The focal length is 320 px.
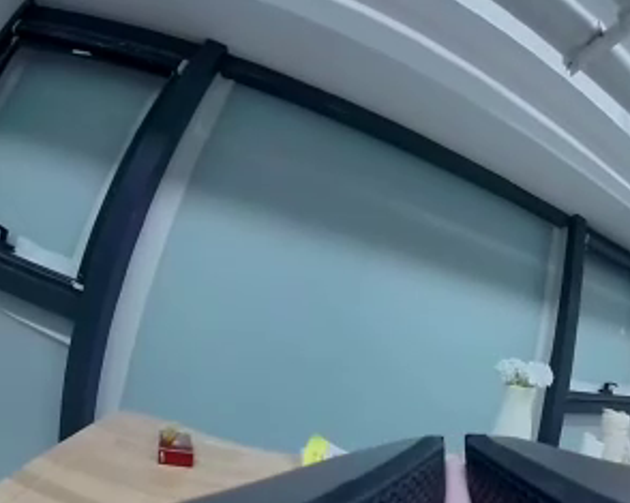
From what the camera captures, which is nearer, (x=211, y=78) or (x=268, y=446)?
(x=268, y=446)

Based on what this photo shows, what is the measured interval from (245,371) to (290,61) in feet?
3.173

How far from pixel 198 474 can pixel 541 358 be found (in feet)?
4.231

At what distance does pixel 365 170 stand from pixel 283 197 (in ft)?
0.982

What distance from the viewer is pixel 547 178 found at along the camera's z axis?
102.7cm

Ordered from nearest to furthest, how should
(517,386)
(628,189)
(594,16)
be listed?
(517,386) → (594,16) → (628,189)

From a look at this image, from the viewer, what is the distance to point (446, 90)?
34.39 inches

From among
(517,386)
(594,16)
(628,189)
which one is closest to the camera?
(517,386)

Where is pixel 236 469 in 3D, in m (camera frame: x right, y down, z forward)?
(-0.155, 0.357, 0.507)

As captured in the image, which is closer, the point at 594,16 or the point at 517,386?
the point at 517,386

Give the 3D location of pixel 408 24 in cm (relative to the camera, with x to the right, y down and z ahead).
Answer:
(23.7, -72.3, 88.6)

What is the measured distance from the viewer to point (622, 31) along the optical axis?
51.6 centimetres

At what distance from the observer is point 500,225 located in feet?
3.871

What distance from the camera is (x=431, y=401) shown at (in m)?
1.011

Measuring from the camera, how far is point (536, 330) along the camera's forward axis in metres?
1.108

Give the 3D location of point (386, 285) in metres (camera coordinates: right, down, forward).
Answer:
(0.235, 0.116, 1.068)

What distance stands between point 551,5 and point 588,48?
179 millimetres

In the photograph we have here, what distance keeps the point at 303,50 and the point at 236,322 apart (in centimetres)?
83.6

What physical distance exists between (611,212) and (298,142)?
1.349 m

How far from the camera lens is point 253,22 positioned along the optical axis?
2.988 ft

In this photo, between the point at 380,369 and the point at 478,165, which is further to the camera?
the point at 478,165

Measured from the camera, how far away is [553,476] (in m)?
0.054

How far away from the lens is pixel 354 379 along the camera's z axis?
3.281 ft
